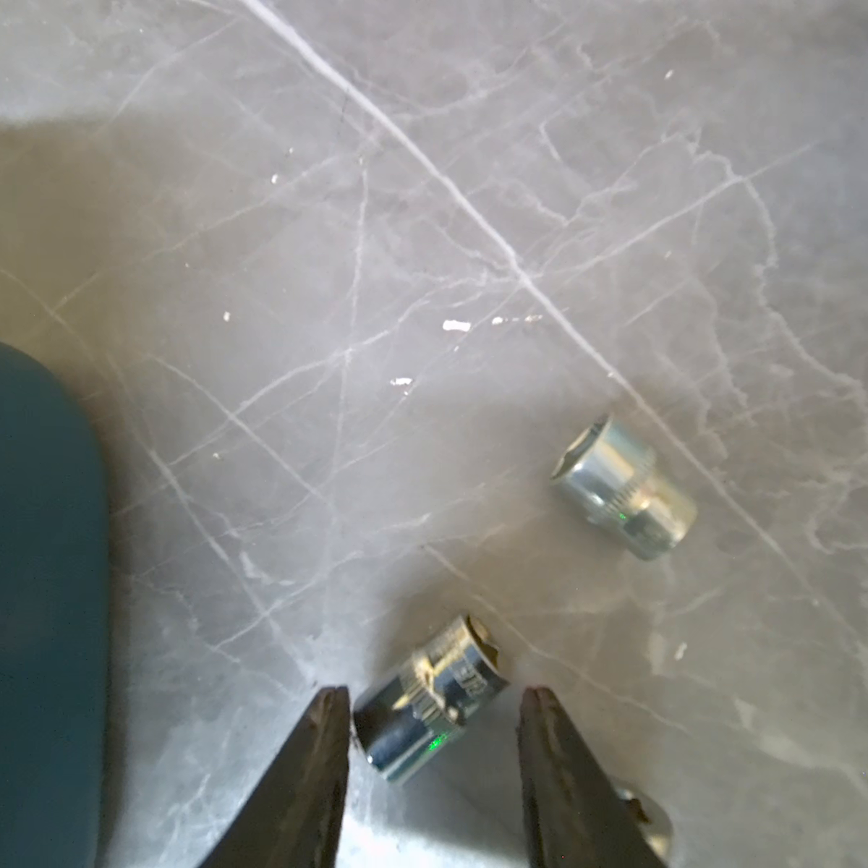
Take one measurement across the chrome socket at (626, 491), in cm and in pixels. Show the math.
Real span ≈ 1.6 cm
Opposite edges: (595, 523), (658, 460)
Span in pixels = √((658 - 595)² + (523 - 460)²) = 89 px
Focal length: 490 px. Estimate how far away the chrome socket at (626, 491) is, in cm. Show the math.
Distance from the camera = focal length × real span / span in pixels = 490 × 1.6 / 89 = 8.8 cm
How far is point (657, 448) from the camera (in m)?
0.104
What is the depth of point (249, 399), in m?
0.120
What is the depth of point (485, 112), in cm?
11.7
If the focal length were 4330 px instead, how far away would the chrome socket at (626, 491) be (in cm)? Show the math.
Distance from the camera = focal length × real span / span in pixels = 4330 × 1.6 / 89 = 77.8 cm
